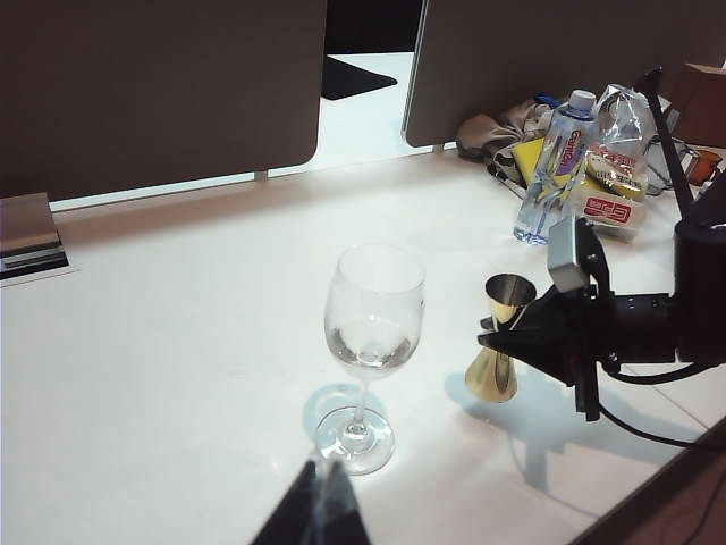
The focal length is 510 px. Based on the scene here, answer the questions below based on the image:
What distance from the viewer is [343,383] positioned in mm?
549

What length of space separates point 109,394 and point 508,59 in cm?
91.4

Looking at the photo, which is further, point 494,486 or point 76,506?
point 494,486

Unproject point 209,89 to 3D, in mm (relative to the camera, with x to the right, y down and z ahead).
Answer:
(-236, -267, 748)

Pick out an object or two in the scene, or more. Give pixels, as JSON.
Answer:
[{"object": "water bottle", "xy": [548, 170]}]

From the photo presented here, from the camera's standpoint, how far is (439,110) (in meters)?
1.02

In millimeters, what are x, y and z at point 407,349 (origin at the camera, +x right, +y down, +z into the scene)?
(27, 57, 388)

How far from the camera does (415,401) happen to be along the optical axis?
0.54 metres

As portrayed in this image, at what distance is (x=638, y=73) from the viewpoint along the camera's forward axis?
4.121 ft

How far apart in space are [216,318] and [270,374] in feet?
0.36

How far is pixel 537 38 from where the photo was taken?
1.02 m

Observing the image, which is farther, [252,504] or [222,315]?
[222,315]

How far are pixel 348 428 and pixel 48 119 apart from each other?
1.784 feet

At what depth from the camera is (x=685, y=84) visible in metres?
1.34

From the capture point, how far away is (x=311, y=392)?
0.53m

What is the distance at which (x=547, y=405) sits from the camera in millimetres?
559

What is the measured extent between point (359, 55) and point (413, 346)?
1538mm

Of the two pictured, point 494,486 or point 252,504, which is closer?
point 252,504
